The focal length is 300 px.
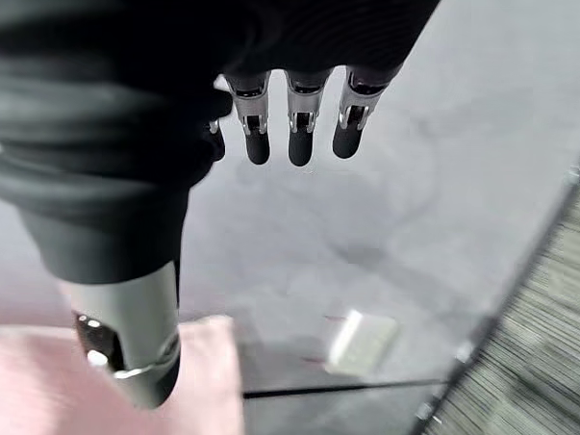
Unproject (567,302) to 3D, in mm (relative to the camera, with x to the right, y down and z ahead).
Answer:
(452, 139, 513)

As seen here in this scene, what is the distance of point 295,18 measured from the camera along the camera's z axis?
0.215ft

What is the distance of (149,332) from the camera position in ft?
0.255

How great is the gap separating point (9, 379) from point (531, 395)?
0.700 m

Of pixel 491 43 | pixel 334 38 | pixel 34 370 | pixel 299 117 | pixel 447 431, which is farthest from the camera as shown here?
pixel 447 431

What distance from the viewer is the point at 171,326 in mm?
85

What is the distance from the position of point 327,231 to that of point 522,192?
1.065ft

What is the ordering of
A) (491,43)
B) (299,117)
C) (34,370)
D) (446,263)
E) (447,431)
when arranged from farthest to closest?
1. (447,431)
2. (446,263)
3. (491,43)
4. (34,370)
5. (299,117)

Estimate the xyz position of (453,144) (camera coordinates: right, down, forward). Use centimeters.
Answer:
(17.1, -7.6, 33.6)

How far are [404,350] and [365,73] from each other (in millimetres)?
469

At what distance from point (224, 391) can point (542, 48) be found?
0.495 meters

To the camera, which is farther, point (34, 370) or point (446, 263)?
point (446, 263)

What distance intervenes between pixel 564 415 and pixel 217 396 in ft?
1.790

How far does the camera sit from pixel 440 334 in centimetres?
50.1

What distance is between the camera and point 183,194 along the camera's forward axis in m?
0.068

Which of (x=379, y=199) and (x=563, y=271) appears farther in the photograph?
(x=563, y=271)

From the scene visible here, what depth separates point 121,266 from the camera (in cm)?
6.3

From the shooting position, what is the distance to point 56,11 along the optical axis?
0.122ft

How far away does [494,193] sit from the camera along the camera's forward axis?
412 millimetres

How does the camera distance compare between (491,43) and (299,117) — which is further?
(491,43)

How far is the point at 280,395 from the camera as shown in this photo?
36.2 centimetres

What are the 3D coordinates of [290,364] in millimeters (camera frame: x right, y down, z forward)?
(1, 174, 352)

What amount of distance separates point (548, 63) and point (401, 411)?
1.862ft
